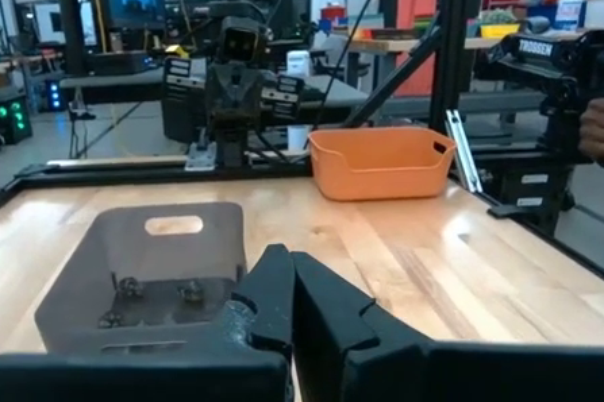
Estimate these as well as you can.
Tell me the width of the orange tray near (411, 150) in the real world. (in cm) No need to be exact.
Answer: ~20 centimeters
